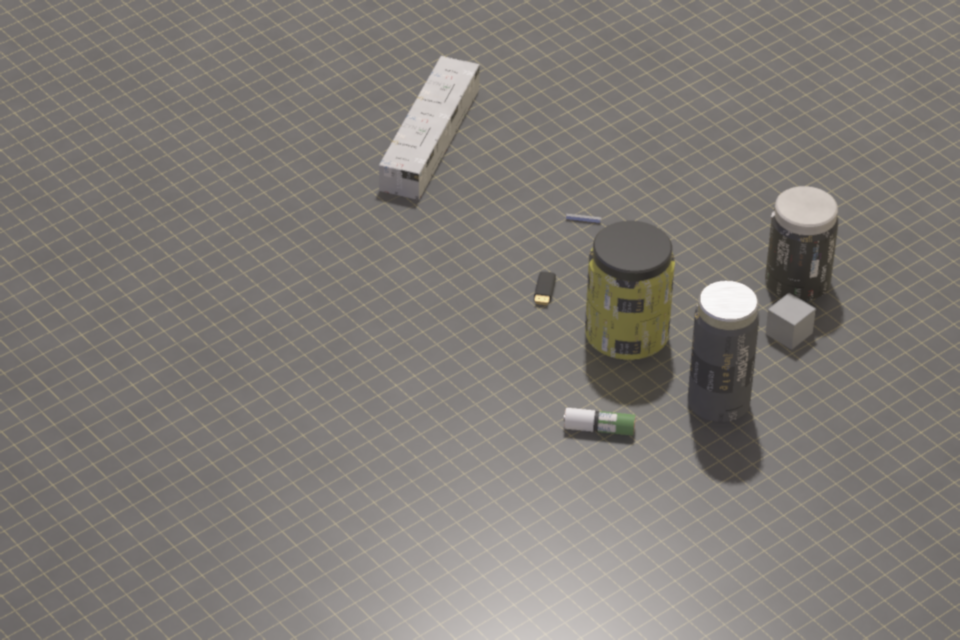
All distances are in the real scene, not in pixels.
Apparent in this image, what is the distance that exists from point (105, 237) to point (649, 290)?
23.89 inches

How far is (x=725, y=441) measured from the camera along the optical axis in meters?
3.060

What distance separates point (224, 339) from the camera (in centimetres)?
315.7

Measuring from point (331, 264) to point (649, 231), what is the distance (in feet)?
1.181

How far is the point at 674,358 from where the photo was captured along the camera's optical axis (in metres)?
3.147

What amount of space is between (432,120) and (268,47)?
0.262 meters

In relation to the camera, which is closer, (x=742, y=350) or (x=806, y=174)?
(x=742, y=350)

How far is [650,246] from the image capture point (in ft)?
10.132

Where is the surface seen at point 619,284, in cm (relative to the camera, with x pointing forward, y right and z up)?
(307.2, 14.0, 3.6)

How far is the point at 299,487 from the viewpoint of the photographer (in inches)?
118.22

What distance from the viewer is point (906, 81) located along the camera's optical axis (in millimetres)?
3494

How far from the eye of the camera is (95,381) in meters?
3.108

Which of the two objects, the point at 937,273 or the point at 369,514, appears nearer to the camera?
the point at 369,514

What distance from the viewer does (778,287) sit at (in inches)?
126.22

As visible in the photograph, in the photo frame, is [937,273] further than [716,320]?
Yes

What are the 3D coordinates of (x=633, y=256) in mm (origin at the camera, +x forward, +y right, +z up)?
(3076, 154, 64)

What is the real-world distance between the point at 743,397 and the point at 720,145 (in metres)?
0.438
